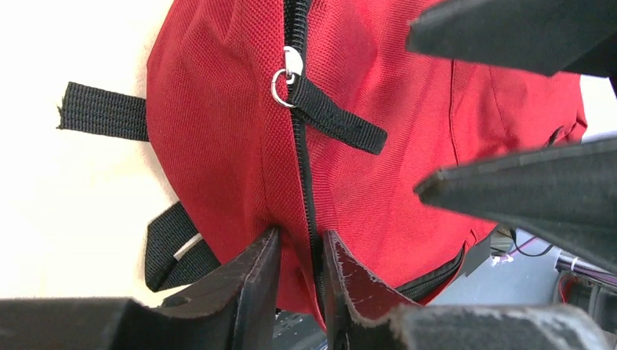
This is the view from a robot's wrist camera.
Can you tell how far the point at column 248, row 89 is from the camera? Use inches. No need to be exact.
5 inches

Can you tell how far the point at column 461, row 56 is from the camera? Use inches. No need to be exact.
4 inches

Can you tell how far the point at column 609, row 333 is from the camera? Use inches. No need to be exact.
27 inches

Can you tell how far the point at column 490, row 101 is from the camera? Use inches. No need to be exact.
10 inches

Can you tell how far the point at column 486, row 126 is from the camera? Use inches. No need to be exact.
10 inches

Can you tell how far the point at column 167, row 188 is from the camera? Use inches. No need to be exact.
8 inches

